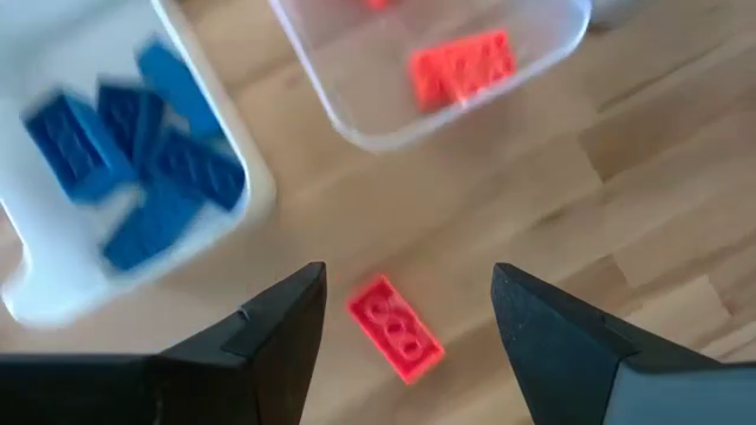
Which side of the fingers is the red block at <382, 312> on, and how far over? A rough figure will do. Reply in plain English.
10 mm to the left, more or less.

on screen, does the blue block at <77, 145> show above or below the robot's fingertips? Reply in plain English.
The blue block at <77, 145> appears above the robot's fingertips in the image.

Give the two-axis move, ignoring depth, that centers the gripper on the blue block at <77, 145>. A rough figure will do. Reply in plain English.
I'd say 186 mm to the left and 19 mm up.

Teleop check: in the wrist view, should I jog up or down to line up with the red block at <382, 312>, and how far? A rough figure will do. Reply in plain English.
Around 86 mm down, I think.

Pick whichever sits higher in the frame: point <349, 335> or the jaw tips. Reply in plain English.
The jaw tips are higher in the frame.

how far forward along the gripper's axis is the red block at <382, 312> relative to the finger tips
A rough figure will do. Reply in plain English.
About 113 mm along the axis.

